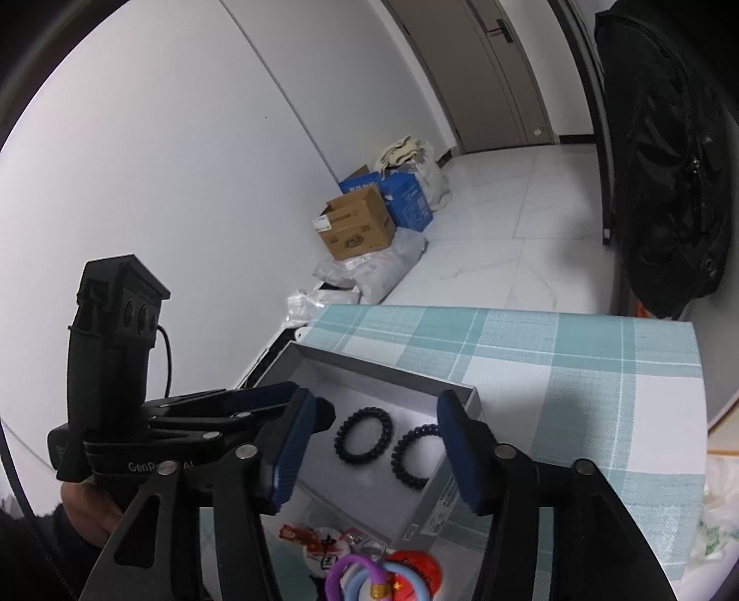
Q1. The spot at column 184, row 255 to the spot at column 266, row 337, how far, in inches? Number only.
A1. 17.8

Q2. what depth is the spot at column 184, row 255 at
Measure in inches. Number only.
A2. 30.7

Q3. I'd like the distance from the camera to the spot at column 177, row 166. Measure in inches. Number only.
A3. 27.0

